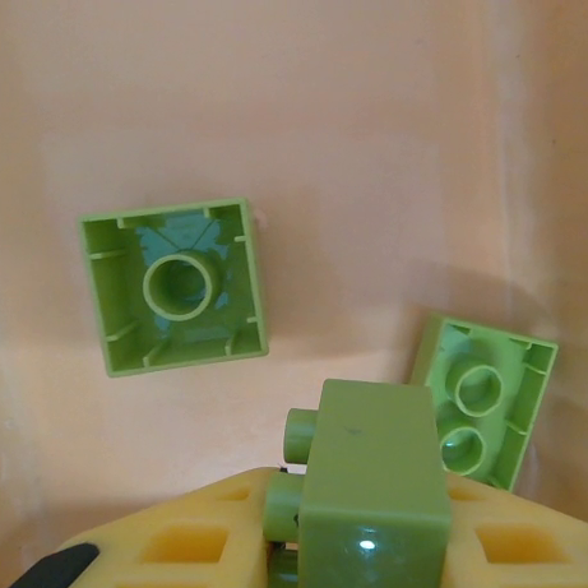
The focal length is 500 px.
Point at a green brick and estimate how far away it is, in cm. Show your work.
Pixel: (367, 492)
Edges: (267, 496), (447, 496)
Size in pixels = 447 - 267 = 180 px
Real size ≈ 2.4 cm
Depth = focal length × real size / size in pixels = 500 × 2.4 / 180 = 6.7 cm
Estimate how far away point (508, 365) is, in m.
0.124
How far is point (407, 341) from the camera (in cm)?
12.8
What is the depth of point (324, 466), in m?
0.067
